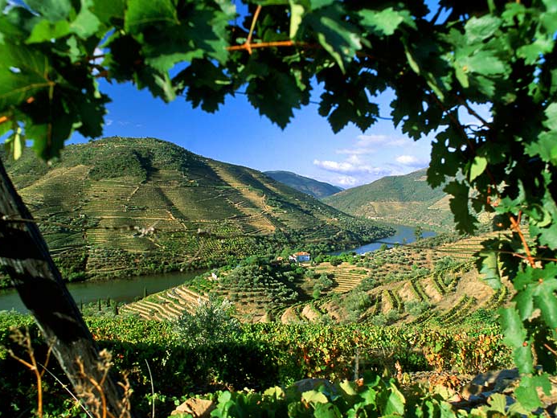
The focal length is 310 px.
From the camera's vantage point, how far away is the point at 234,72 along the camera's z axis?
927 mm

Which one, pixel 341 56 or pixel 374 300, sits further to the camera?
pixel 374 300

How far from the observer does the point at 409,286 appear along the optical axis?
4386cm

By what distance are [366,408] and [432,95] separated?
175 cm

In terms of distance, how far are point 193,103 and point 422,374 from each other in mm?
7383

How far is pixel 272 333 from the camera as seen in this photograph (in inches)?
458

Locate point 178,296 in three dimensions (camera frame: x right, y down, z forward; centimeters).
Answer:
(-1735, 1501, 5298)

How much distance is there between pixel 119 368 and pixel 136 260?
70.1 metres

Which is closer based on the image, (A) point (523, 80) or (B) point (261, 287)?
(A) point (523, 80)

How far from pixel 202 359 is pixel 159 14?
6.75 m

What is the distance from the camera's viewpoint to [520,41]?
3.48 ft

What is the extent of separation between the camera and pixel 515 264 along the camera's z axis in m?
1.45

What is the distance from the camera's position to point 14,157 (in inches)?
38.0

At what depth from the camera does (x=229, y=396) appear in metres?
1.91

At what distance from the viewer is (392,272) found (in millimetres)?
63116

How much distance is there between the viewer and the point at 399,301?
41391 mm

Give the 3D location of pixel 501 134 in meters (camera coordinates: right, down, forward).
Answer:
(0.86, -0.29, 1.24)

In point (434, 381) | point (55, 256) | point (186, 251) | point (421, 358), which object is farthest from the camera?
point (186, 251)

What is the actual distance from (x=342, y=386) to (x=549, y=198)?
5.26 ft

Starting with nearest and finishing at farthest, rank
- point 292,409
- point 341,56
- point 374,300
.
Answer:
point 341,56, point 292,409, point 374,300

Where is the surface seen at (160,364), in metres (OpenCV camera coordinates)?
(-2.32, 3.04, 6.01)

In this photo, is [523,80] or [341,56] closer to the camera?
[341,56]

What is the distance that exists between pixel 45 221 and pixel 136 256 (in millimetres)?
74259
